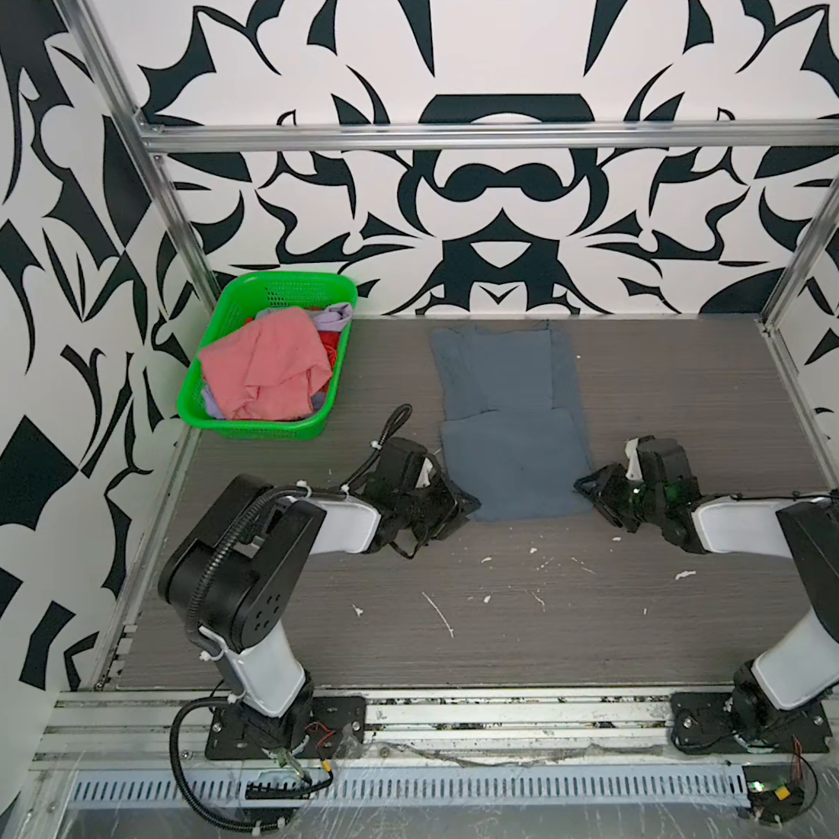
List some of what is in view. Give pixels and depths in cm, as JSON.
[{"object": "green plastic basket", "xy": [246, 294], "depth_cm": 117.5}, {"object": "white slotted cable duct", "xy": [669, 782], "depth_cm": 71.9}, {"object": "small electronics board with wires", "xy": [772, 792], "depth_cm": 71.4}, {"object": "aluminium front base rail", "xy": [83, 726], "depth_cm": 76.6}, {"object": "aluminium frame back crossbar", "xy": [703, 128], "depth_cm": 97.7}]
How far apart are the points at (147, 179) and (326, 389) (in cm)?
47.4
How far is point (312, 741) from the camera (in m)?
0.736
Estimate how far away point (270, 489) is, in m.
0.548
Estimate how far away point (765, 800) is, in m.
0.723
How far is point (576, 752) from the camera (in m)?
0.738
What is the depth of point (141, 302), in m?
0.988
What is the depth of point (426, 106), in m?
0.933
